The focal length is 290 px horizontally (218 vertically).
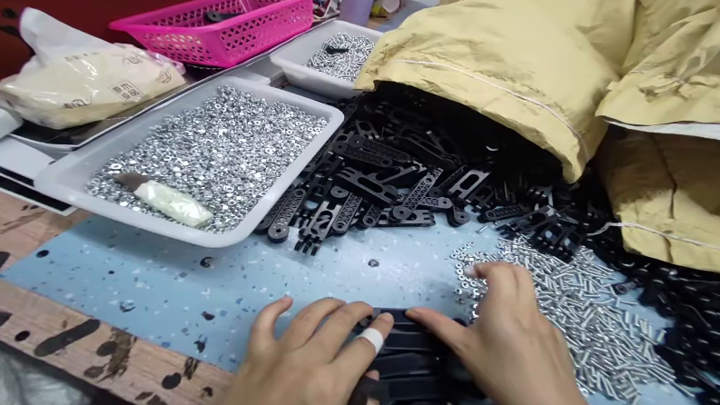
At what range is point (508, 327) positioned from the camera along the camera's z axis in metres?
0.224

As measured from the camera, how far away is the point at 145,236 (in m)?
0.291

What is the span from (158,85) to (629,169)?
2.028ft

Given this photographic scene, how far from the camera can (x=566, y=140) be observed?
292 mm

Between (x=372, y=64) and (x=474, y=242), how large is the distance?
1.059ft

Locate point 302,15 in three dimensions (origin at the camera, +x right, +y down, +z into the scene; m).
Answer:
(-0.092, -0.395, 0.396)

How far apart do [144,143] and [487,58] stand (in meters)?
0.381

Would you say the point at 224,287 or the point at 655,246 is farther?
the point at 655,246

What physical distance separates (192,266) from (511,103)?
0.374 meters

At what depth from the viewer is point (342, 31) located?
1.613 feet

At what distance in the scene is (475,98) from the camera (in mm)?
271

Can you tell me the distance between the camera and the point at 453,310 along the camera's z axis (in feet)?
1.003

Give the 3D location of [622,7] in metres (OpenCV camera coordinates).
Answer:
(0.405, -0.395, 0.356)

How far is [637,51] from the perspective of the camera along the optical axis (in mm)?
317

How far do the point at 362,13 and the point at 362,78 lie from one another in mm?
419

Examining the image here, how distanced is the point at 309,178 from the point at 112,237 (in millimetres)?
192

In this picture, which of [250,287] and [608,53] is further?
[608,53]

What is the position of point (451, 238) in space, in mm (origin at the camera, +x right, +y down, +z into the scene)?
(109, 53, 349)

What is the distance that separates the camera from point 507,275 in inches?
9.70

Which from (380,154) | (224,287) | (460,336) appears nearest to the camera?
(460,336)

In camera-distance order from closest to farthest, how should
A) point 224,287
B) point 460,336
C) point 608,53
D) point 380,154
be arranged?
1. point 460,336
2. point 224,287
3. point 380,154
4. point 608,53

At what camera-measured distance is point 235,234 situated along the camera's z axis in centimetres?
24.5

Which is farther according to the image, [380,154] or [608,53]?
[608,53]
